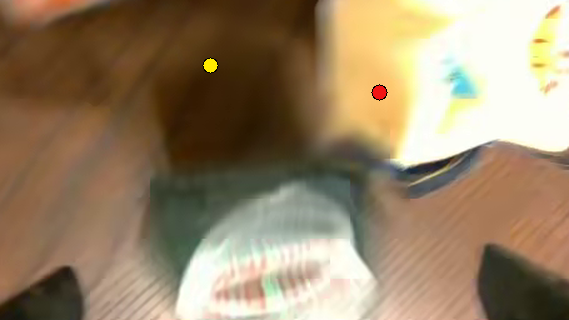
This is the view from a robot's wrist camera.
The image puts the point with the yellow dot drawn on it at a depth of 14.9 cm.
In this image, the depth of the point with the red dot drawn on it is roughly 11.9 cm.
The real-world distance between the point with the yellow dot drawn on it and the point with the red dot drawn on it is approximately 6.4 cm.
